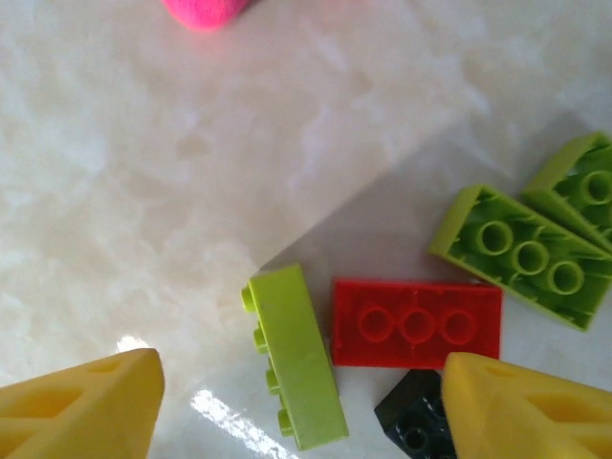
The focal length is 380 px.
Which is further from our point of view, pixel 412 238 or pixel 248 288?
pixel 412 238

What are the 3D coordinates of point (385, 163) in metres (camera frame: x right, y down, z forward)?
(0.038, -0.030, 0.165)

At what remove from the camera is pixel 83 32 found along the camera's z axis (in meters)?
0.161

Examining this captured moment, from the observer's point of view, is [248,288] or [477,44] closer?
[248,288]

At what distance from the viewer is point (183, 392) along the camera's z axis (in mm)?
162

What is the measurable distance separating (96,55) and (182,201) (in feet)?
0.241

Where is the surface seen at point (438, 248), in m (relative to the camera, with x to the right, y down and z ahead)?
(0.056, 0.006, 0.151)

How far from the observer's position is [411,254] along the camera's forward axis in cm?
16.5

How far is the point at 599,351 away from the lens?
0.546ft

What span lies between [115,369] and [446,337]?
0.378 feet

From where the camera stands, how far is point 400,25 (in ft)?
0.541

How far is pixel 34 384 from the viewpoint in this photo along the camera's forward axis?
0.072 meters

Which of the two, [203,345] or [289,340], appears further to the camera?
[203,345]

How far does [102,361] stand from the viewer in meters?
0.083

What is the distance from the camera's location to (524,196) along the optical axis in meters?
0.161

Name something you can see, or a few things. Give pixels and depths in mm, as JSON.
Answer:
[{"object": "pale marbled tabletop", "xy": [143, 191], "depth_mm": 162}, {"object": "lime green plastic brick", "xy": [294, 357], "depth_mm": 131}, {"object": "red plastic brick", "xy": [417, 323], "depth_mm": 145}]

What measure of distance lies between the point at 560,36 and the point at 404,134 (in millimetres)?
84

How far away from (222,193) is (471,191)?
0.336ft
